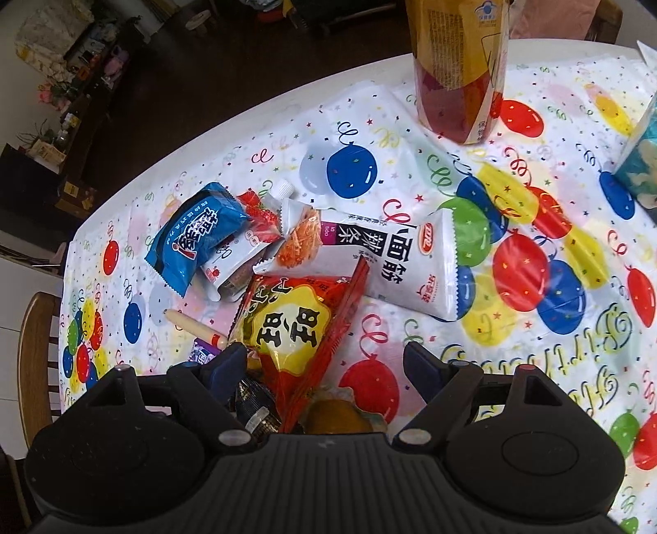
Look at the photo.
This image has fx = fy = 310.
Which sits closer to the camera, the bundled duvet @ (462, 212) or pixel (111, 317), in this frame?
not in frame
What's the distance between pixel (532, 146) and pixel (273, 109), in cm? Just the number.
26.1
Point to a balloon-print tablecloth.
(534, 230)
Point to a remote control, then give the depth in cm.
not in the image
Determine the distance from pixel (414, 302) to pixel (464, 229). [cm] Just the number.
6.7
Depth estimate for the white packet @ (390, 263), please. [cm] Just the number.
17.9
